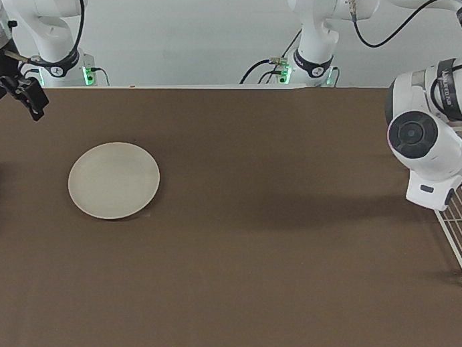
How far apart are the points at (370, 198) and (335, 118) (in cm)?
27.1
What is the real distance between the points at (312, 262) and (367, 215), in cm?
19.7
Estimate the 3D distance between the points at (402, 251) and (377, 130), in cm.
36.7
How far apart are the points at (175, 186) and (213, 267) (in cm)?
23.2
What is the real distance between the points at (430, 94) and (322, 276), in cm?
45.5
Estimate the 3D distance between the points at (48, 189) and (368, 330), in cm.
79.6
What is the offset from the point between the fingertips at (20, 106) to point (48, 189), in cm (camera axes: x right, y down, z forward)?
-4.3, 16.6, 27.8
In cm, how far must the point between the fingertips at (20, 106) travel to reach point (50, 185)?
32.9
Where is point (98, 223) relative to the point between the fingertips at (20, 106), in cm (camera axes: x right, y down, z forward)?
9.5, 24.5, 22.4
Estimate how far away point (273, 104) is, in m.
1.219
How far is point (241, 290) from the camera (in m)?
0.893
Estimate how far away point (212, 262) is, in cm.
92.9
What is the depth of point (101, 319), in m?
0.850
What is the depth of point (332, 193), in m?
1.038
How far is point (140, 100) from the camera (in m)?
1.216
